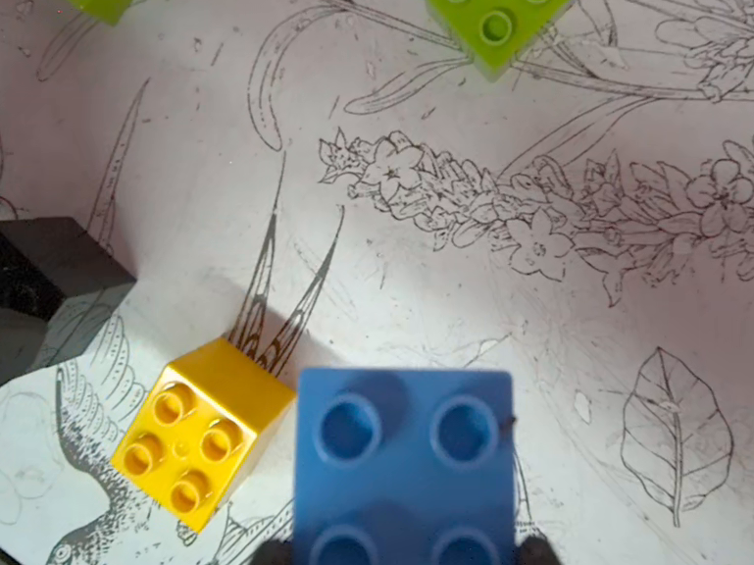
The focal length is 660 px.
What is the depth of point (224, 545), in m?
0.22
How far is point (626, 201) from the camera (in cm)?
20.6
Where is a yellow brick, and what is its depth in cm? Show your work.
Pixel: (205, 425)
Endpoints: (151, 391), (250, 465)
Size in the image = √((250 − 151)² + (465 − 391)²) = 124 px
Real size ≈ 3.3 cm
Distance from the camera = focal length × real size / size in the image = 660 × 3.3 / 124 = 17.6 cm
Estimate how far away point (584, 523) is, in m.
0.21
